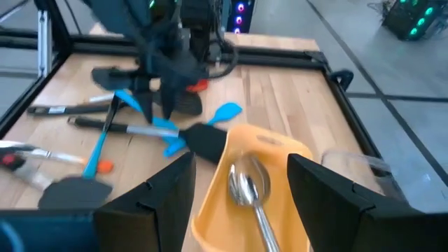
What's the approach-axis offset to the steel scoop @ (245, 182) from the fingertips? 21.0 cm
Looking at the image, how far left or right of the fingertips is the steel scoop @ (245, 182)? 2.5 cm to the right
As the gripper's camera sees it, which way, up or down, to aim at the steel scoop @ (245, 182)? Down
